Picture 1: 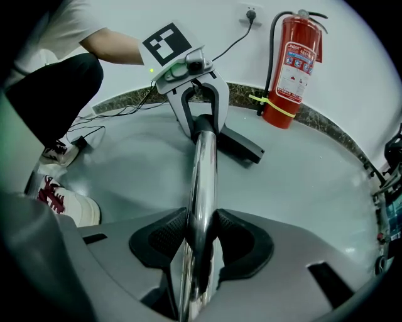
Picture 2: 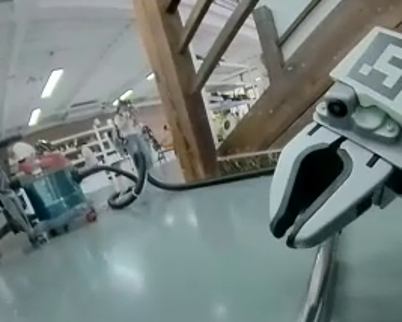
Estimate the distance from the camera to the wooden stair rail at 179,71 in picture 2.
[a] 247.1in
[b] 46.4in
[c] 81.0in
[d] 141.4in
[b]
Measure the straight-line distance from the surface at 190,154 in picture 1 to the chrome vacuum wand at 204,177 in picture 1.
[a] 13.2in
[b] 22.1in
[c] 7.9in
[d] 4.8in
[d]
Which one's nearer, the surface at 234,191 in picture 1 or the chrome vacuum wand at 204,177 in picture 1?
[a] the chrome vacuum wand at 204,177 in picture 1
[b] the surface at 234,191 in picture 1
[a]
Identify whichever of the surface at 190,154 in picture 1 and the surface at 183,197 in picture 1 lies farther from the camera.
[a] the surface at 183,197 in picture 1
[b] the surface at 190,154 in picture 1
[b]
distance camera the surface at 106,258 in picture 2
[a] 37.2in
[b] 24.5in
[b]
